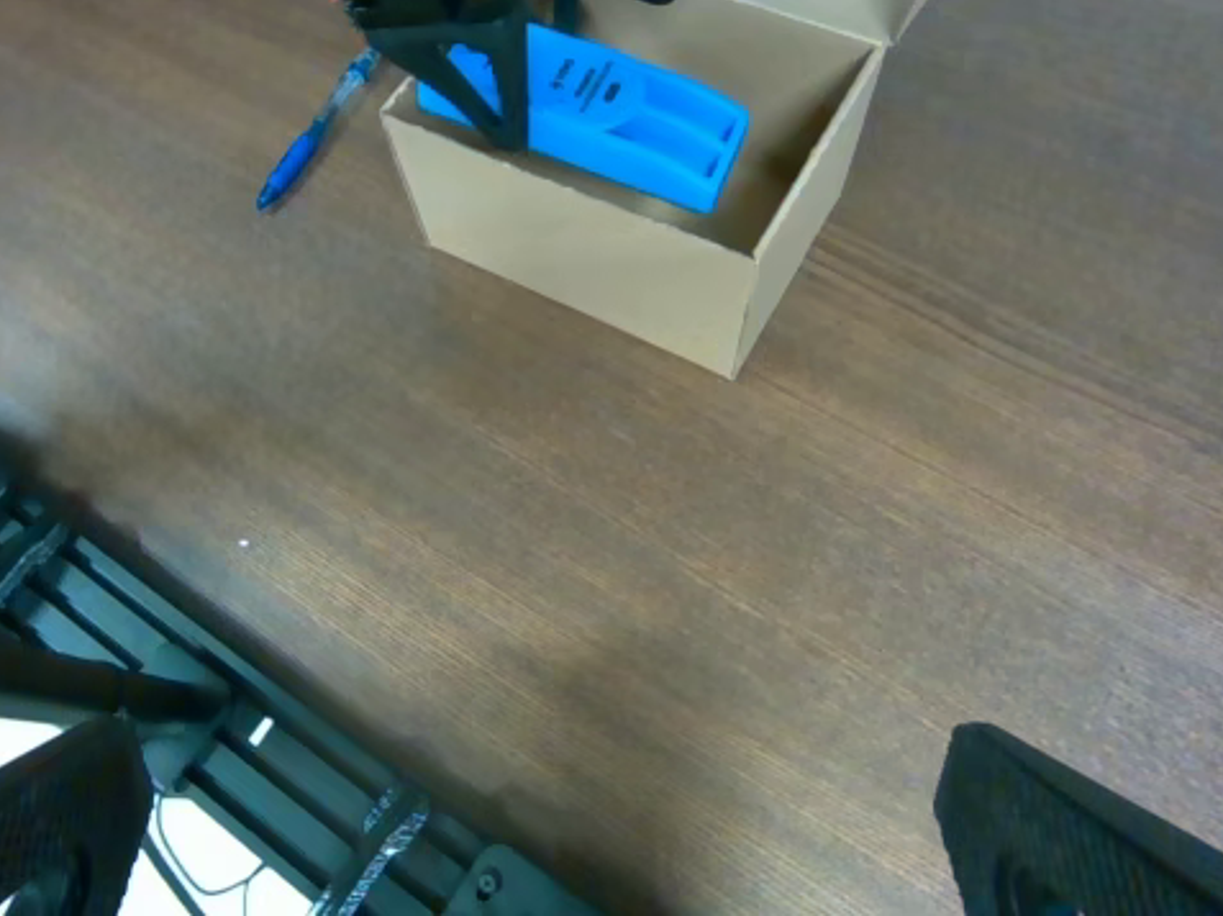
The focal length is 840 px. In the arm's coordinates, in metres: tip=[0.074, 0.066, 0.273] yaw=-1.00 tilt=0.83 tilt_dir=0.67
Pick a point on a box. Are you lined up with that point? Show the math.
Box: pixel (675, 273)
Spot straight below the gripper: (619, 790)
Error right in the image ~ 0.034 m
Error up in the image ~ 0.214 m
Image right, in the arm's axes = (cos(yaw), sin(yaw)) = (cos(-1.00), sin(-1.00)) = (0.540, -0.841)
Image up, in the arm's axes = (-sin(yaw), cos(yaw)) = (0.841, 0.540)
Move = error right * image right + error up * image up = 0.034 * (0.540, -0.841) + 0.214 * (0.841, 0.540) = (0.198, 0.087) m
Target = tip + move = (0.074, 0.066) + (0.198, 0.087) = (0.272, 0.153) m
Length of the move = sqrt(0.198**2 + 0.087**2) = 0.216 m
Lined up (within 0.02 m)? 0.216 >= 0.02, so no
